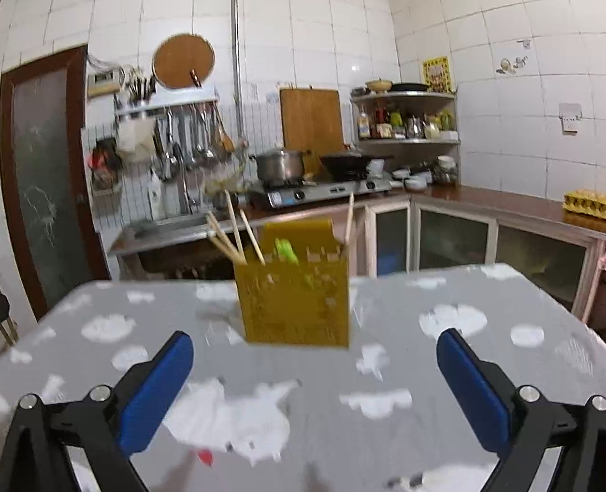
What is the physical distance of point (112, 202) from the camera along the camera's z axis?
1.419m

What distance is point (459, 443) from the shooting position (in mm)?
210

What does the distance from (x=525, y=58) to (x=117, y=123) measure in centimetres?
233.2

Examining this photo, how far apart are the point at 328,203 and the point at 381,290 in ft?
3.041

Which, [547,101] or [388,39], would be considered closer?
[547,101]

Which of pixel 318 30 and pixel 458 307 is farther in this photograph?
pixel 318 30

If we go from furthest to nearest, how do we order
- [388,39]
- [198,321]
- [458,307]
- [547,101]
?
[388,39]
[547,101]
[198,321]
[458,307]

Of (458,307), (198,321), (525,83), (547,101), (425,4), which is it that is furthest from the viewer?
(425,4)

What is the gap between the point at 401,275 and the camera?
1.883ft

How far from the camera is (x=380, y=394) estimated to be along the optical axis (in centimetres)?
30.0

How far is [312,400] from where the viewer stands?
1.000 feet

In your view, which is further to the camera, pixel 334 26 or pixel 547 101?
pixel 334 26

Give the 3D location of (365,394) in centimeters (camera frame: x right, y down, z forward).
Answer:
(7.0, 17.0, 30.5)

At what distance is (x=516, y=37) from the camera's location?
3.586ft

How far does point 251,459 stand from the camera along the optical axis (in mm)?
228

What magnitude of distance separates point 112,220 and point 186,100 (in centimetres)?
78.7

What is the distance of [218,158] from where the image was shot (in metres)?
1.566

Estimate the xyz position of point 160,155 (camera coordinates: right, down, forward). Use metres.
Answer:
(-0.782, -0.491, 1.445)

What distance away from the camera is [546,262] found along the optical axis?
3.133 ft

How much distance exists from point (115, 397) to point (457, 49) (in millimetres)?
2292

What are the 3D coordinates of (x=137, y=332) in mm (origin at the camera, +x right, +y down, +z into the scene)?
(-288, 151, 446)

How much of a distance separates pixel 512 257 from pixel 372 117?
1.343 metres

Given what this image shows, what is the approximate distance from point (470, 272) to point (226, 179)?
141.0 centimetres
